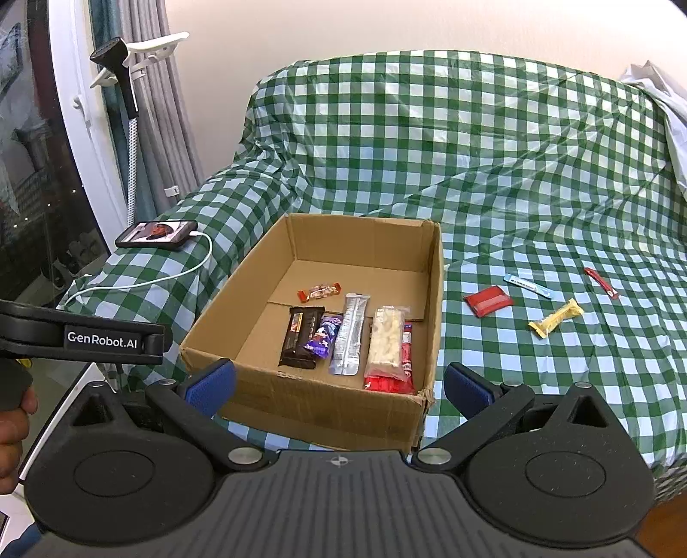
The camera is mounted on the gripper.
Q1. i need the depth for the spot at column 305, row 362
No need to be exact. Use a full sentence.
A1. In camera coordinates, the spot at column 305, row 362 has a depth of 0.41 m.

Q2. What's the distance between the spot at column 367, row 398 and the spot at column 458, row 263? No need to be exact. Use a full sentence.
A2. From the spot at column 367, row 398 to the spot at column 458, row 263 it is 0.42 m.

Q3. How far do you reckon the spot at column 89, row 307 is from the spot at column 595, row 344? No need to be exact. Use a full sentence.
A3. The direct distance between the spot at column 89, row 307 and the spot at column 595, row 344 works out to 0.76 m.

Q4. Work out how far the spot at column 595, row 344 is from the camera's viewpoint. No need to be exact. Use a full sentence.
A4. Seen from the camera, the spot at column 595, row 344 lies at a depth of 0.39 m.

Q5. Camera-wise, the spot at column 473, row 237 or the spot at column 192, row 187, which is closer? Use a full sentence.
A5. In the depth comparison of the spot at column 473, row 237 and the spot at column 192, row 187, the closer one is the spot at column 473, row 237.

